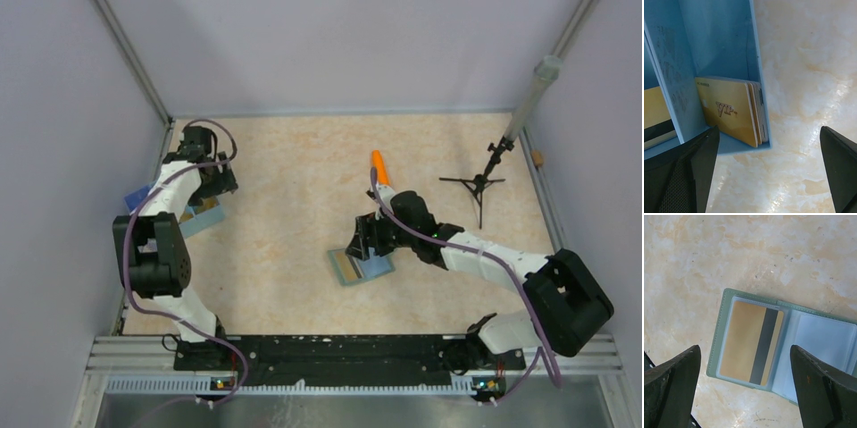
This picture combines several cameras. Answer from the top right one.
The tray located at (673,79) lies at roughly 16.0 cm from the camera.
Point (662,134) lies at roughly 19.6 cm from the camera.
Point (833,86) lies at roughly 20.8 cm from the camera.
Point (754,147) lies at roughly 16.3 cm from the camera.
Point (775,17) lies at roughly 19.0 cm from the camera.
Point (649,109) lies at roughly 18.8 cm from the camera.
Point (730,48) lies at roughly 20.8 cm from the camera.
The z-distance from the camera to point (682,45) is 18.7 cm.
